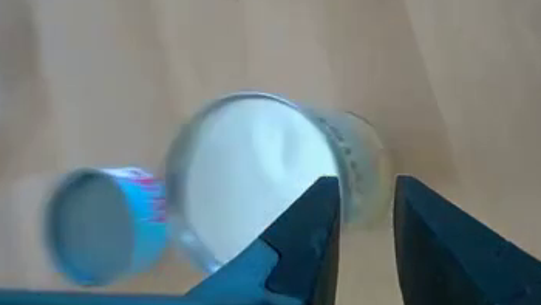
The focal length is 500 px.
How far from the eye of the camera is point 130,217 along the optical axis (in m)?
0.285

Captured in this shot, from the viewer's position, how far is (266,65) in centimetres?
28.0

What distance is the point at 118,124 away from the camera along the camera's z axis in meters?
0.324

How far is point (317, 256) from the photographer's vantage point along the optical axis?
69 mm

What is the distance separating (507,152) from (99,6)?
26.3 centimetres

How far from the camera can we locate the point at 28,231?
1.167 ft

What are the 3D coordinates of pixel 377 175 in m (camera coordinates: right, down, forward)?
(0.051, 0.011, 0.234)

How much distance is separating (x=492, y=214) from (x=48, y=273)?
28.0 cm

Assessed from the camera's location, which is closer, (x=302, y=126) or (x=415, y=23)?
(x=302, y=126)

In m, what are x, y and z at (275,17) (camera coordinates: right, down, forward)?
(0.003, -0.076, 0.278)

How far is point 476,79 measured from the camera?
0.768 ft

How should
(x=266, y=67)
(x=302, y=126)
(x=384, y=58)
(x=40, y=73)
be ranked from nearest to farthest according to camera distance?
(x=302, y=126) < (x=384, y=58) < (x=266, y=67) < (x=40, y=73)

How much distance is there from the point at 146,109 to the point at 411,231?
252mm

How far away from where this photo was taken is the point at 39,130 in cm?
35.1

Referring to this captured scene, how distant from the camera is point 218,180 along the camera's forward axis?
0.181 meters

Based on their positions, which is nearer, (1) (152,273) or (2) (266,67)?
(2) (266,67)

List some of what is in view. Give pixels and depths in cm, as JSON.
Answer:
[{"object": "cream-topped can", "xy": [260, 161], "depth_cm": 17.4}]

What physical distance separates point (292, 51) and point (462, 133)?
10.1 cm
